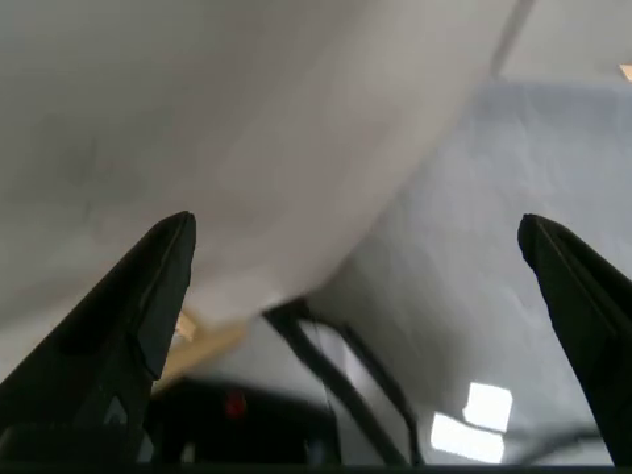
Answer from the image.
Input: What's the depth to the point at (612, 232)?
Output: 0.646 metres
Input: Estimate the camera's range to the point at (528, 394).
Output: 0.669 metres
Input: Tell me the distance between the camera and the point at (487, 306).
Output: 0.686 metres
